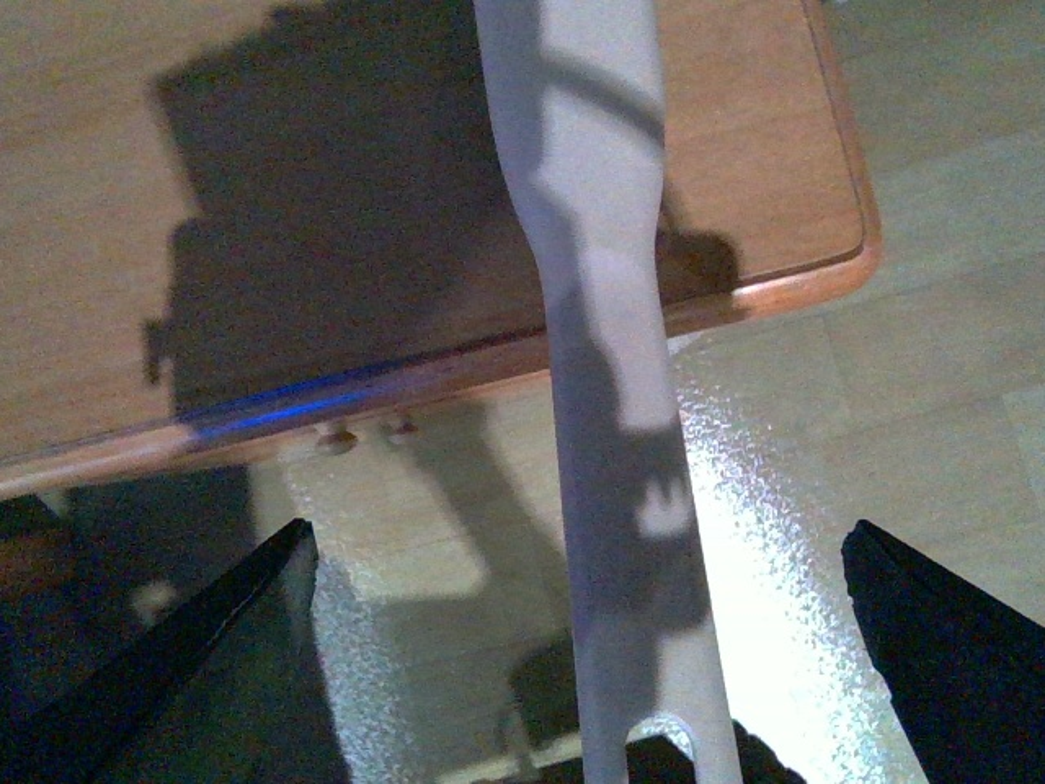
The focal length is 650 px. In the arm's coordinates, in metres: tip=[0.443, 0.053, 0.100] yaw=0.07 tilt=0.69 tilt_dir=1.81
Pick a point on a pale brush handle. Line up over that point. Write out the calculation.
Pale brush handle: pixel (595, 327)
Where the gripper would land: (579, 538)
Gap right in the picture ~ 0.003 m
Gap up in the picture ~ 0.041 m
Picture right, in the arm's axes = (cos(yaw), sin(yaw)) = (cos(0.07), sin(0.07)) = (0.998, 0.070)
Picture up, in the arm's axes = (-sin(yaw), cos(yaw)) = (-0.070, 0.998)
Move = gap right * picture right + gap up * picture up = 0.003 * (0.998, 0.070) + 0.041 * (-0.070, 0.998) = (0.000, 0.041) m
Target = tip + move = (0.443, 0.053) + (0.000, 0.041) = (0.443, 0.094) m
Distance to move = sqrt(0.000**2 + 0.041**2) = 0.041 m
Already lined up (within 0.02 m)? 0.041 >= 0.02, so no
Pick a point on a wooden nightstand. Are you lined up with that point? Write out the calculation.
Wooden nightstand: pixel (247, 162)
Where the gripper would land: (579, 538)
Gap right in the picture ~ -0.108 m
Gap up in the picture ~ 0.111 m
Picture right, in the arm's axes = (cos(yaw), sin(yaw)) = (cos(0.07), sin(0.07)) = (0.998, 0.070)
Picture up, in the arm's axes = (-sin(yaw), cos(yaw)) = (-0.070, 0.998)
Move = gap right * picture right + gap up * picture up = -0.108 * (0.998, 0.070) + 0.111 * (-0.070, 0.998) = (-0.116, 0.103) m
Target = tip + move = (0.443, 0.053) + (-0.116, 0.103) = (0.327, 0.156) m
Distance to move = sqrt((-0.116)**2 + 0.103**2) = 0.155 m
Lined up (within 0.02 m)? 0.155 >= 0.02, so no
